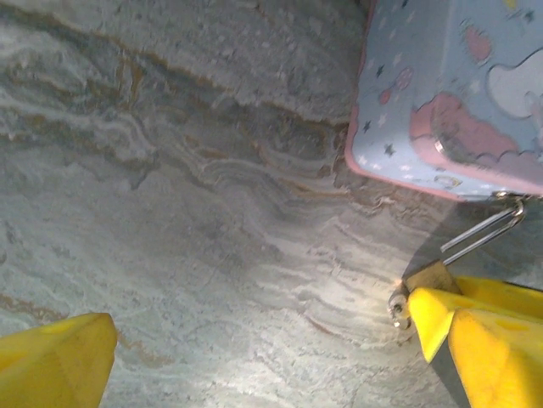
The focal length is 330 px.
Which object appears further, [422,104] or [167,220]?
[167,220]

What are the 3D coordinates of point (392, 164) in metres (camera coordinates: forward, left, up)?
(0.162, -0.057, 0.019)

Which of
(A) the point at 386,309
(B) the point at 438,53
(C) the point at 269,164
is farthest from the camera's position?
(A) the point at 386,309

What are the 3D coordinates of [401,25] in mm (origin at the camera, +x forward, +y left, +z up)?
(160, -61, 87)

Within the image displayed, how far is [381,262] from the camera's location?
206mm

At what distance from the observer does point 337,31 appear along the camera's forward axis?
0.653ft

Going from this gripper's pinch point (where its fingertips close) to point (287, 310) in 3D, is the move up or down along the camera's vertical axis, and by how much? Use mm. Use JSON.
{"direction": "down", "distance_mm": 24}

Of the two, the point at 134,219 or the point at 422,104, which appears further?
the point at 134,219

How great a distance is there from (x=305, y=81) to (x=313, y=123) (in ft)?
0.082

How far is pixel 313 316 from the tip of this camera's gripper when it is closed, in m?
0.105

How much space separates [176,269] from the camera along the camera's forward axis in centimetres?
16.9

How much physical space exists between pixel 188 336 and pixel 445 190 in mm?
165

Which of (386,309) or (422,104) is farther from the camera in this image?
(386,309)

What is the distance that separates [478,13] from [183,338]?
7.85 inches

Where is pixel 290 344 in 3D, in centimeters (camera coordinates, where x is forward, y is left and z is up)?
(18.7, -0.8, -7.9)

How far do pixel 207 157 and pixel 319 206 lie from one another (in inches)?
2.72

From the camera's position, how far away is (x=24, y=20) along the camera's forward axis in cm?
15.0

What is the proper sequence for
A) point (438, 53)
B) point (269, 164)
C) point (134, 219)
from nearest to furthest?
point (438, 53), point (134, 219), point (269, 164)

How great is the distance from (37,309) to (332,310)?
0.490 feet

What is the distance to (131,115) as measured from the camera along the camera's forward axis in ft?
0.536

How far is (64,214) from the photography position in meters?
0.154

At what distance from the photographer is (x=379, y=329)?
0.205 m

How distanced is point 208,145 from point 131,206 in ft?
0.160

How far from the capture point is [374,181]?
0.206 m

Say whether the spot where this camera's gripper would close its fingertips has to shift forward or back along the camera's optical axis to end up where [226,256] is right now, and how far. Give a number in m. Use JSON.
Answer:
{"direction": "forward", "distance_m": 0.084}

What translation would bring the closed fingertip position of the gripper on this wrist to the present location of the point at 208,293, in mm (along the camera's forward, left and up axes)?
(81, 36, -11)

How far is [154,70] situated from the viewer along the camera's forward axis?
16.7 cm
